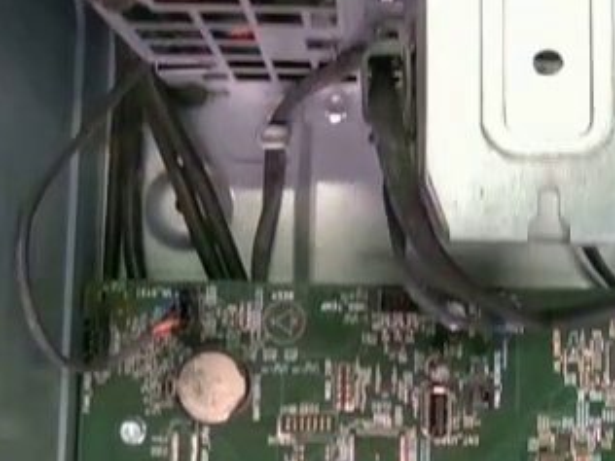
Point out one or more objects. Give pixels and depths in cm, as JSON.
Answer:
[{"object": "metal drive cage", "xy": [542, 41], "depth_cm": 15.0}]

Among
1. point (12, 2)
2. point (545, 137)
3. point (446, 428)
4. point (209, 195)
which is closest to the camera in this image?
point (545, 137)

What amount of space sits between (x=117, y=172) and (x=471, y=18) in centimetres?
13.9

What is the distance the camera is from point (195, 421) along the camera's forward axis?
0.231m

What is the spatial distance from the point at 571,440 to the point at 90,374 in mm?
144

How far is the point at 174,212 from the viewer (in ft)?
0.824

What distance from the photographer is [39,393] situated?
0.695 ft

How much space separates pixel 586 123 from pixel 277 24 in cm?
7.9

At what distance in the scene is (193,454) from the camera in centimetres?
23.0

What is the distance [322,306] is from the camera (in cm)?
23.1

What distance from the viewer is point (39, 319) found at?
19.7 centimetres

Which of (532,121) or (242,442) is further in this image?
(242,442)

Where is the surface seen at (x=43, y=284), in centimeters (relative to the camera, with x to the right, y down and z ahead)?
(-7.1, 1.5, 21.2)

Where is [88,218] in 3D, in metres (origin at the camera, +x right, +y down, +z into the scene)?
(-0.067, -0.004, 0.241)

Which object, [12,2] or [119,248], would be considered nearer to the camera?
[12,2]

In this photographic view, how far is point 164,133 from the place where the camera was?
0.243 metres

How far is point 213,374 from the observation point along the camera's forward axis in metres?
0.225

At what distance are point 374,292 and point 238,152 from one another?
65 millimetres
